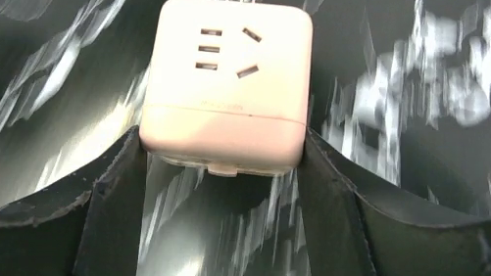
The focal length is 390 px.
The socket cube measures 54 millimetres across.
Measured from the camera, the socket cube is 128 millimetres away.
